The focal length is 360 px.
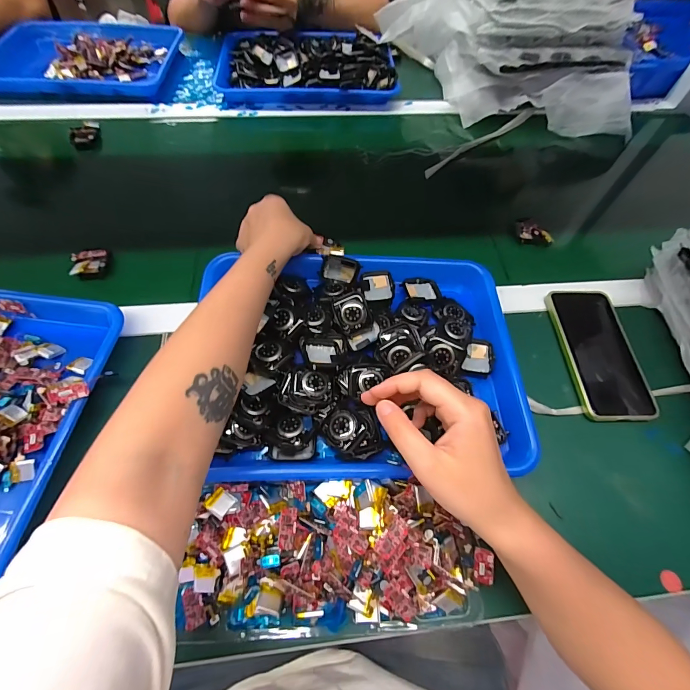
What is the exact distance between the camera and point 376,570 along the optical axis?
0.289 m

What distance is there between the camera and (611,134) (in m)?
0.612

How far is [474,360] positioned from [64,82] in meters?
0.815

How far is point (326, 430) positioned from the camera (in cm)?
32.2

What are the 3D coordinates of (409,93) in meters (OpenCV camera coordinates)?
(0.131, -0.510, 0.726)

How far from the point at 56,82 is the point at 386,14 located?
610 mm

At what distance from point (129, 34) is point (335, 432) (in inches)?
34.28

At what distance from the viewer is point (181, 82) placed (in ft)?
2.272

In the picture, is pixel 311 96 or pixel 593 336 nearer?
pixel 593 336

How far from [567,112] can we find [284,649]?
2.740 feet

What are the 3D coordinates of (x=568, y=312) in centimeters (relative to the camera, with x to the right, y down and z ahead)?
(33.6, -4.9, 53.7)

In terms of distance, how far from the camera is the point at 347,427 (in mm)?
316

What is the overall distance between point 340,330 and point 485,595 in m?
0.262

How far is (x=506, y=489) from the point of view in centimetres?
23.8

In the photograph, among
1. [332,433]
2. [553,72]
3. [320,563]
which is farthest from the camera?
[553,72]

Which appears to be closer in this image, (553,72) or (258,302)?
(258,302)

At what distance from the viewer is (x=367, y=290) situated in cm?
40.9

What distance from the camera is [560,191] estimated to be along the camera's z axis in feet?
3.699

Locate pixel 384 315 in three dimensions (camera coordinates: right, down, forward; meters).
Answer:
(0.043, -0.033, 0.394)

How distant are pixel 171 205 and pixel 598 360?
1.452 metres

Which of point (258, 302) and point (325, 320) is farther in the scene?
point (325, 320)

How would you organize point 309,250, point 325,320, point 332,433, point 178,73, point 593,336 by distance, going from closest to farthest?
point 332,433 < point 325,320 < point 309,250 < point 593,336 < point 178,73

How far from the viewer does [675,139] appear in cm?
67.7
